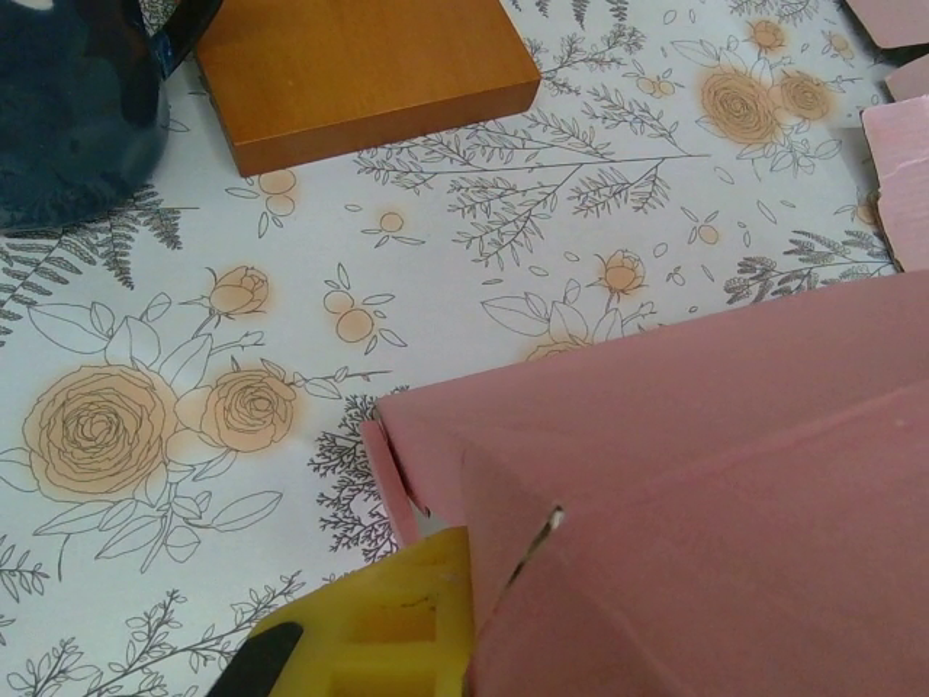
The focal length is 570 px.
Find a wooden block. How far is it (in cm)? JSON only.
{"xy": [365, 66], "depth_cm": 20.5}
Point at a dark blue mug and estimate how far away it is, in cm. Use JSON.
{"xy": [66, 116], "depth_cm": 14.2}
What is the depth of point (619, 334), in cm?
21.2
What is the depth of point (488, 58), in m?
0.218
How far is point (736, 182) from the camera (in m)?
0.250
